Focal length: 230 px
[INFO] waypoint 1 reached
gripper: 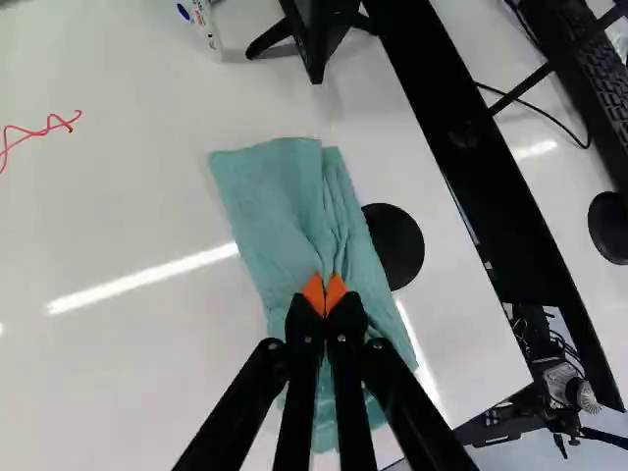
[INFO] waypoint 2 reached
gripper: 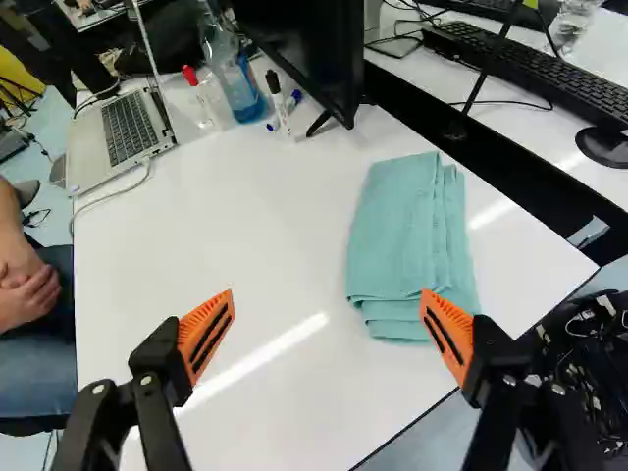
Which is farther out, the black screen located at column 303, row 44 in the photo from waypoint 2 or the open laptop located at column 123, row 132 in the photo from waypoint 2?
open laptop
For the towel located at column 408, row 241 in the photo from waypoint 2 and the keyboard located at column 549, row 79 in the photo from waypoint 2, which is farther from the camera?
keyboard
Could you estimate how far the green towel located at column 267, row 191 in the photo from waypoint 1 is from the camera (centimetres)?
21.5
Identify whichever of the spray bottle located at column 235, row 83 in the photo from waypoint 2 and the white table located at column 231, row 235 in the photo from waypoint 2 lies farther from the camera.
spray bottle
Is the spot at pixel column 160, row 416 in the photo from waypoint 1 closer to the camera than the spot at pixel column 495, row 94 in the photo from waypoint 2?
yes
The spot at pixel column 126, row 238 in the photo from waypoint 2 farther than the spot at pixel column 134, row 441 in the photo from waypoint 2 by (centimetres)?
14.0
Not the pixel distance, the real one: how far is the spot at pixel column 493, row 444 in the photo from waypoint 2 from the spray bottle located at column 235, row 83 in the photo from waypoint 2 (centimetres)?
54.6
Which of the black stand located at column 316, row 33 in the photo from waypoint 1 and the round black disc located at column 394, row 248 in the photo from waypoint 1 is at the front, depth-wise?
black stand
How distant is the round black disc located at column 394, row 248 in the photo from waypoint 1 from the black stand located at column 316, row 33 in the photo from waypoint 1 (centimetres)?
19.0
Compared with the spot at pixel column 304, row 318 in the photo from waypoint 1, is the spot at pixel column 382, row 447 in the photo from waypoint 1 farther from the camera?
yes
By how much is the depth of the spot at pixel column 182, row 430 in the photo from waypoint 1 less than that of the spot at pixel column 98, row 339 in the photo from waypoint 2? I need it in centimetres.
10.9
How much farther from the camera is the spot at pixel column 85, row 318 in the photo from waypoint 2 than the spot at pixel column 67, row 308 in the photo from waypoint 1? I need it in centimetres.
12.2
